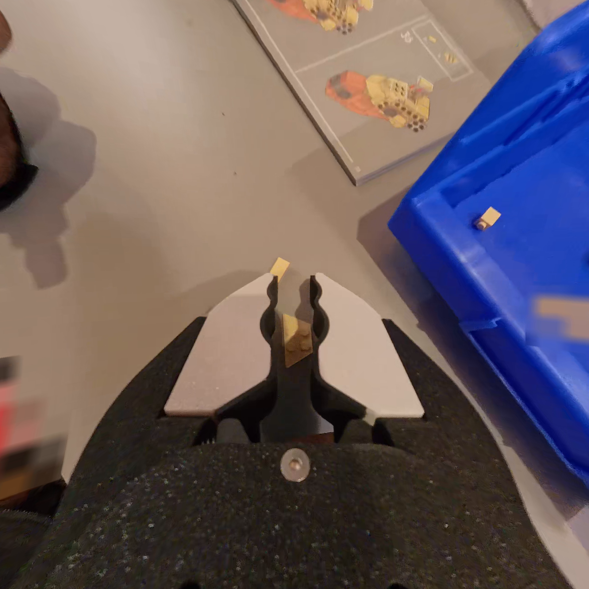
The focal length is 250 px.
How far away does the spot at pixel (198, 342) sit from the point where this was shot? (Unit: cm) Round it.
8 centimetres
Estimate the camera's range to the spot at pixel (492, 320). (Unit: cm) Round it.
10 centimetres
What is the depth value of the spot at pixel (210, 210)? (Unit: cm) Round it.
16 centimetres
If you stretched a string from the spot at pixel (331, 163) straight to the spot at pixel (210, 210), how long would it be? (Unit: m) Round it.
0.09 metres
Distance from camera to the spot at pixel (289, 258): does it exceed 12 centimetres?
yes
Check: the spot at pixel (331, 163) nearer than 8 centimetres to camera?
no
